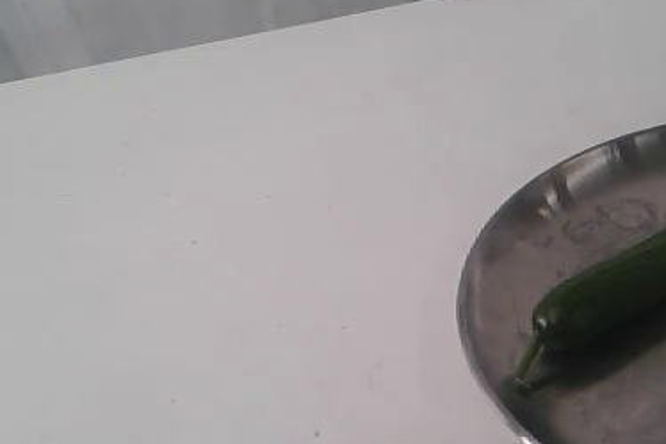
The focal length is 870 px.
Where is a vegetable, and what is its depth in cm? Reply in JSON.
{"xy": [613, 291], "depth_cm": 30.1}
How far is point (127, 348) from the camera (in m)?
0.355
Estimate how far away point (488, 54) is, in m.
0.543
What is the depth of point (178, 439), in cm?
30.8
